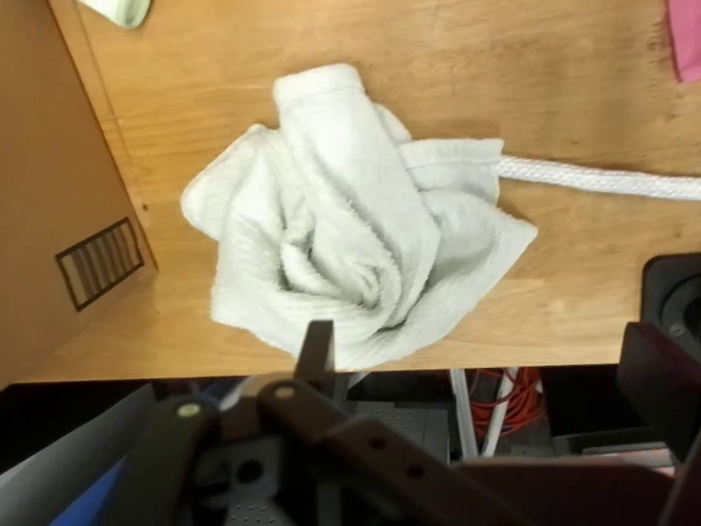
Q: What distance is the whitish cloth @ 354,212 from the camera at, in m? Digits only.
A: 0.325
Q: Less than 0.2 meters from the camera: is that where point 698,110 is?
A: no
Q: Which object, point 693,431 or point 481,280, has more distance to the camera?
A: point 481,280
Q: What depth would a depth sensor at the camera report for point 147,50, in m? Digits only.
A: 0.362
Q: Find the depth of point 426,229. I need it in m. Digits only.
A: 0.333
Q: what is distance of point 334,317 to the camera
I need it in m. Digits only.
A: 0.337
Q: If I'm looking through this camera, how far away is point 637,205, in m? Digits only.
A: 0.328
